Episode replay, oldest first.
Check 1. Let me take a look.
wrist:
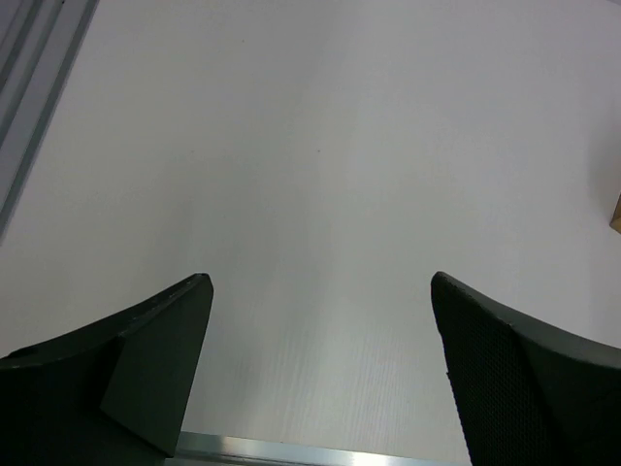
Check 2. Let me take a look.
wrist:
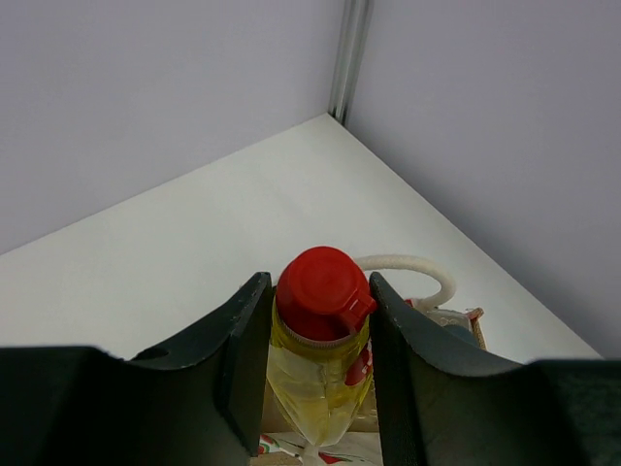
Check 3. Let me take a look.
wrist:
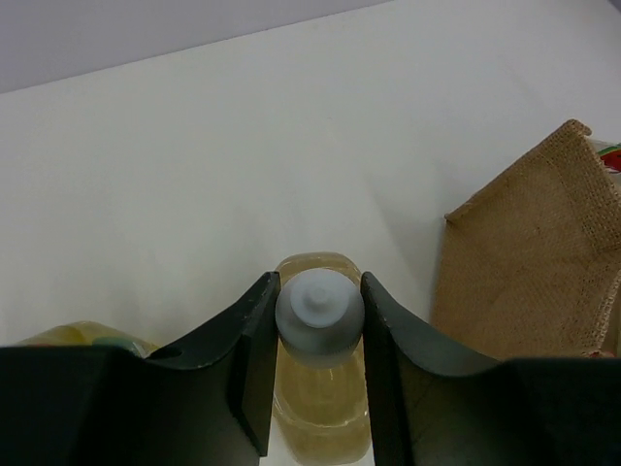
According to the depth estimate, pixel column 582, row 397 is 31 mm from the camera.
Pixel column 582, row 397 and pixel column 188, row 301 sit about 304 mm from each other.
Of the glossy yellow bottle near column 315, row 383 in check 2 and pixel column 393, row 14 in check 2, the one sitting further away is pixel column 393, row 14 in check 2.
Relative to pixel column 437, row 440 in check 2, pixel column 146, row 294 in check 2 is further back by 417 mm.
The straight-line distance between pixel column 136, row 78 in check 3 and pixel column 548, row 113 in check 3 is 441 mm.
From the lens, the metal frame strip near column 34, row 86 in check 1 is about 377 mm away.
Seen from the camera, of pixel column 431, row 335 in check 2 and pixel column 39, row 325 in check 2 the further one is pixel column 39, row 325 in check 2.
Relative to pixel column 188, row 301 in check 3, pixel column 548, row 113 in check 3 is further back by 100 mm.
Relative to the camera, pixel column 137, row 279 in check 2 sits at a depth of 489 mm.
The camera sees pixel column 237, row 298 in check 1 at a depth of 370 mm.
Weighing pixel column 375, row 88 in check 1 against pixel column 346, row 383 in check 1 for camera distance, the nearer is pixel column 346, row 383 in check 1.
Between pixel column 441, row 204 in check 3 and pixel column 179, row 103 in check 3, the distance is 277 mm.
